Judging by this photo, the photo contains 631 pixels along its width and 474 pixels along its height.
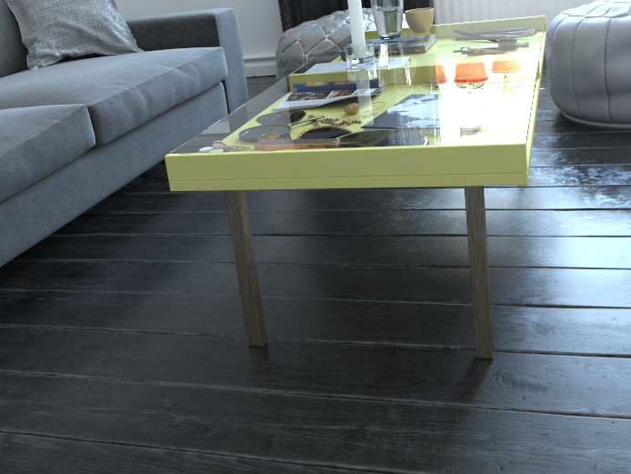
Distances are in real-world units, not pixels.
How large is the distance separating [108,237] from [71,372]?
2.38 feet

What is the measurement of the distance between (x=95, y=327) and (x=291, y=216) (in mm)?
673

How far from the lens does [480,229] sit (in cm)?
132

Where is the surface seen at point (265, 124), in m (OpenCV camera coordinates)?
(-0.56, -1.28, 9.03)

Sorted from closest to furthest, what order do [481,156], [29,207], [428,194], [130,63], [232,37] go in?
[481,156] < [29,207] < [428,194] < [130,63] < [232,37]

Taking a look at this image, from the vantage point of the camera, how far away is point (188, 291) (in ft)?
5.95

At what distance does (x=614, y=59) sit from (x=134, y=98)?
1.50m

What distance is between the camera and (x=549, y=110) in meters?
2.92

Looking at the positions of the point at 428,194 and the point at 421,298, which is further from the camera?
the point at 428,194

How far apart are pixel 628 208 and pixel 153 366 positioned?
120 centimetres

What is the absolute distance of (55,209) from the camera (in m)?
2.04

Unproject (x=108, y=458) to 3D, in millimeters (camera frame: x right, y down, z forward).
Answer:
(-321, 341, 1268)

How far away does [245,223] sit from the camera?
146 cm

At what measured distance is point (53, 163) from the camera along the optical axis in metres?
1.98

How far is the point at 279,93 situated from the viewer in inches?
369

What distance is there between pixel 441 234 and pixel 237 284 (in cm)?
51

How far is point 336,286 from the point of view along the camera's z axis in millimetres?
1752

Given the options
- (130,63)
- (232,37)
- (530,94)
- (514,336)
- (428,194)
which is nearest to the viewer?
(514,336)

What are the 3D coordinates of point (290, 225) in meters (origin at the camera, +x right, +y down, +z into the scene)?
(-0.07, -0.03, 2.12)

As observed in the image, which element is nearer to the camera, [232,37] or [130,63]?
[130,63]

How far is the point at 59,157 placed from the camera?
2.00 m

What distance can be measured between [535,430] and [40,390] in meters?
0.86

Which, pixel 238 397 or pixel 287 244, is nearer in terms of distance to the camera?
pixel 238 397
